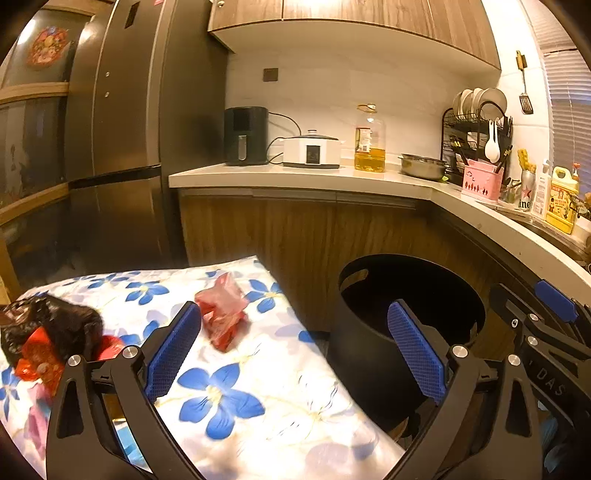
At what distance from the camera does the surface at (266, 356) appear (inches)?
10.4 in

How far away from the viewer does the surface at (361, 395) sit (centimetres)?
24.3 cm

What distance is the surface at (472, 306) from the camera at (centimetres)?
25.1 cm

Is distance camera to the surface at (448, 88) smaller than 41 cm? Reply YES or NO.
NO

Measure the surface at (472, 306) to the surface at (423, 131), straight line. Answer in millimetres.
1216 mm

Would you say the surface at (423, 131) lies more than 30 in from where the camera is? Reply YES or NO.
YES

